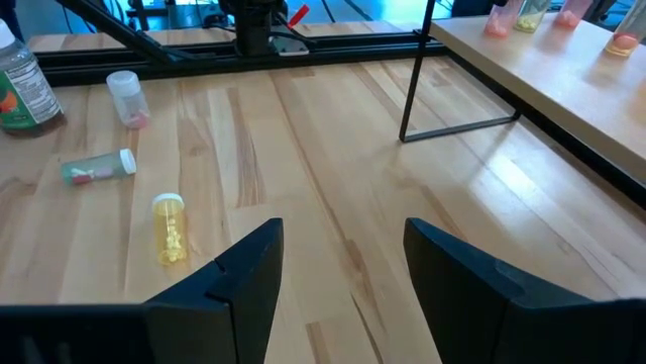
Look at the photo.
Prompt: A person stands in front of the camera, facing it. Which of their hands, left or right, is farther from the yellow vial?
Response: left

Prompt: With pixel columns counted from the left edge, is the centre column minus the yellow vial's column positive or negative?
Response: positive

